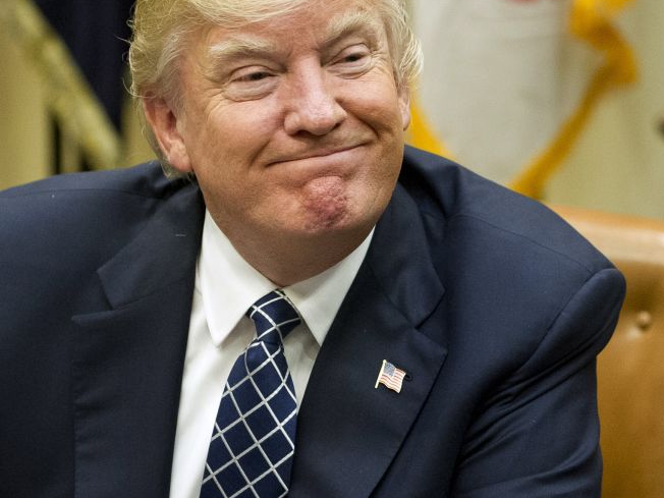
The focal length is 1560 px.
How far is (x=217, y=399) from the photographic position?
187 cm

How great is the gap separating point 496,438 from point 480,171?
178 centimetres

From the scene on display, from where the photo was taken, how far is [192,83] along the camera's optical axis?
180 centimetres

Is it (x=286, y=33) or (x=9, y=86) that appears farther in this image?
(x=9, y=86)

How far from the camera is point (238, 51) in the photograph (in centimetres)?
172

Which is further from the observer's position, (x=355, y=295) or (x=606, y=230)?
(x=606, y=230)

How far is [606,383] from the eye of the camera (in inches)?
88.7

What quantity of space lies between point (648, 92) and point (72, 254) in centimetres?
237

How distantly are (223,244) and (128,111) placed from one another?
99.1 inches

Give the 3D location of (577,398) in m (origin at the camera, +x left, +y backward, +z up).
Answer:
(-0.28, -1.80, -0.17)

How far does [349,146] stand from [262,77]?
0.41 ft

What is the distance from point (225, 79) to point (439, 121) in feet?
5.91

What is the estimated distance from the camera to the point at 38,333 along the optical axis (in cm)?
190

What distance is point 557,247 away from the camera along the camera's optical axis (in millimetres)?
1853

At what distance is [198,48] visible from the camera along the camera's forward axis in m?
1.78

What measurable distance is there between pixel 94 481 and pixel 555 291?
23.0 inches

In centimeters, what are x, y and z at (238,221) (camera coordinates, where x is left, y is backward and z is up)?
(11, -182, 3)

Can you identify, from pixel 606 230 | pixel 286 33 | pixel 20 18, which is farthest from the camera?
pixel 20 18

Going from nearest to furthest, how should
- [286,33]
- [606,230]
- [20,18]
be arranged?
[286,33], [606,230], [20,18]

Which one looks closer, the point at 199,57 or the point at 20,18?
the point at 199,57

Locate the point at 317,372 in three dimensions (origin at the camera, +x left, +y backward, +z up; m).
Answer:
(0.02, -1.82, -0.14)

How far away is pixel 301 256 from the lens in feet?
6.01

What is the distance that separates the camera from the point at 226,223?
1.86 m
